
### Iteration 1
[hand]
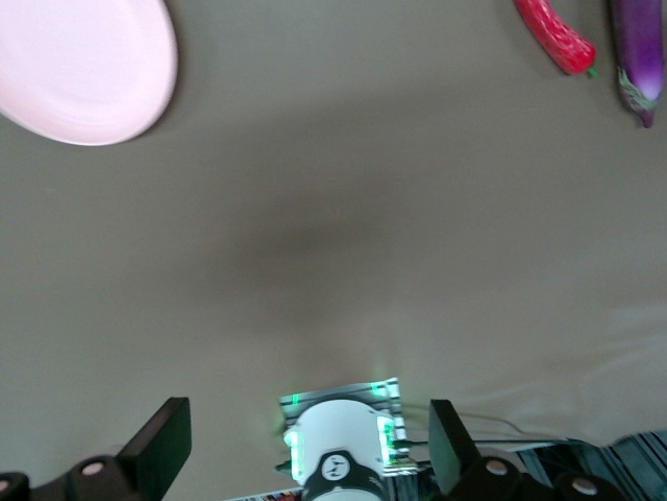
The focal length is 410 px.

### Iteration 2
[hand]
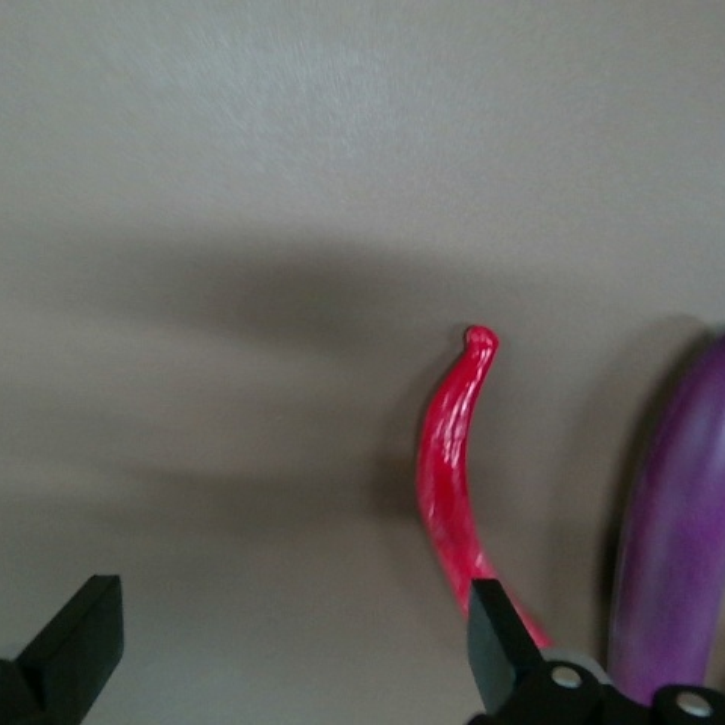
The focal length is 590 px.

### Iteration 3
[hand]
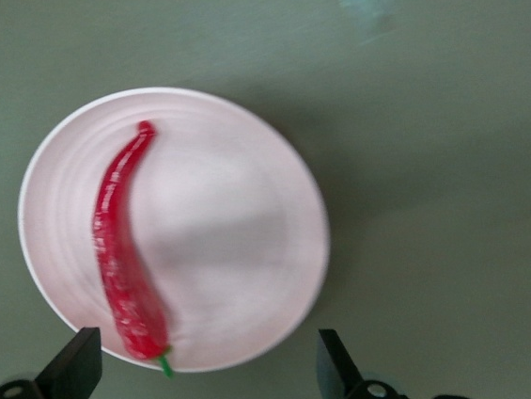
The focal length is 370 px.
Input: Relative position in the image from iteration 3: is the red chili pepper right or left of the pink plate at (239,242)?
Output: left
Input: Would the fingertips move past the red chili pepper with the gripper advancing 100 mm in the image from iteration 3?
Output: Yes
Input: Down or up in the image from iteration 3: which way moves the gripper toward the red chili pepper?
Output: up
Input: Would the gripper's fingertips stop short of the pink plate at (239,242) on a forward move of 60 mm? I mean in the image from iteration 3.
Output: Yes
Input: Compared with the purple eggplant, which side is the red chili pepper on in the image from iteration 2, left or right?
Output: left
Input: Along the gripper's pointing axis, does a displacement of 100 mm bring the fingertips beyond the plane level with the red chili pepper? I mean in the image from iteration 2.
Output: Yes
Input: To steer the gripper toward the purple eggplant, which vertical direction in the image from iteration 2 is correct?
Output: up
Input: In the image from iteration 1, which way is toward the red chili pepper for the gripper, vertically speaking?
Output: up
